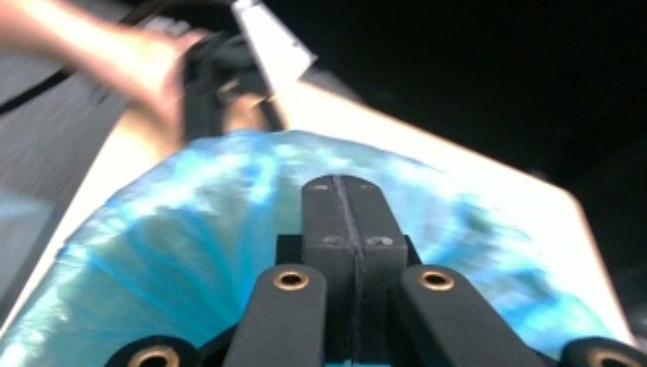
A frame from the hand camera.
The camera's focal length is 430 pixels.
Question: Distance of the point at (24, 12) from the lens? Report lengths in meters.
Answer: The camera is 0.327 meters from the point at (24, 12).

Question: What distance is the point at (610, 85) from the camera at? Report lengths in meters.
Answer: The point at (610, 85) sits about 1.207 meters away.

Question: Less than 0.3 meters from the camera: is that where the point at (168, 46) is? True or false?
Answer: False

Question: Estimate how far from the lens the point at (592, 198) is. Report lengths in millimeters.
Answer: 1389 millimeters from the camera.

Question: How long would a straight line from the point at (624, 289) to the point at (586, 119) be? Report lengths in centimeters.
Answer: Just about 55.6 centimeters.

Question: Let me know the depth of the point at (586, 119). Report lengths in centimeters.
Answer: It's 129.2 centimeters away.

